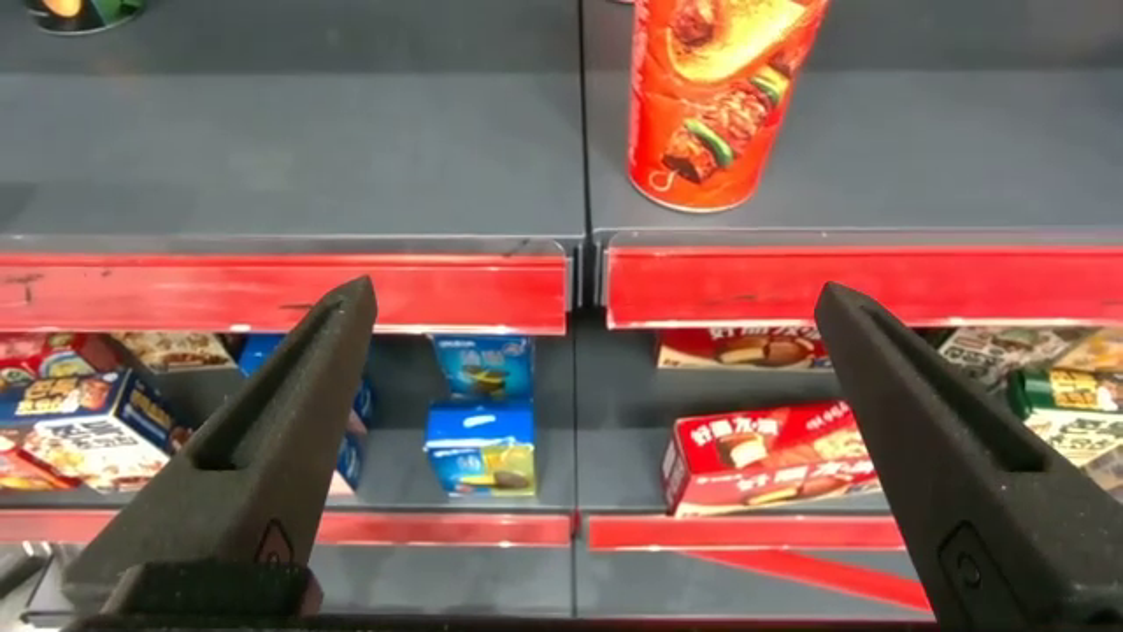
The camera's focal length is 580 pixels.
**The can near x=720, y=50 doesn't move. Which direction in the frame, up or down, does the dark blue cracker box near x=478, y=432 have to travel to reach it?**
up

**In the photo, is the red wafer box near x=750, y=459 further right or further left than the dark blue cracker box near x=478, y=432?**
right

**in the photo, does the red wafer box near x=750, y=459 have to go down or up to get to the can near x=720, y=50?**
up

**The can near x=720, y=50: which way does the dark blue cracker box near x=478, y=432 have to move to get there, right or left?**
right

